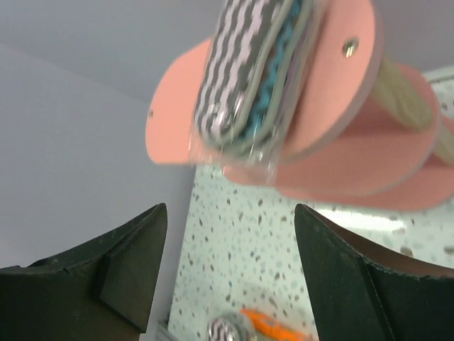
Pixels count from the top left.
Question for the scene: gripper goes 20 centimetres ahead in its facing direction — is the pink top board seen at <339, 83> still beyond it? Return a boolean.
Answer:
False
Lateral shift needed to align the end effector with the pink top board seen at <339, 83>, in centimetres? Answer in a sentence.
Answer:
To line the gripper up with the pink top board seen at <339, 83>, it needs to move 8.5 centimetres to the right.
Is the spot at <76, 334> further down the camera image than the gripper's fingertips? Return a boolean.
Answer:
True.
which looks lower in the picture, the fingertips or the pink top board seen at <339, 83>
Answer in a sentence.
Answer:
In the picture, the fingertips appear lower than the pink top board seen at <339, 83>.
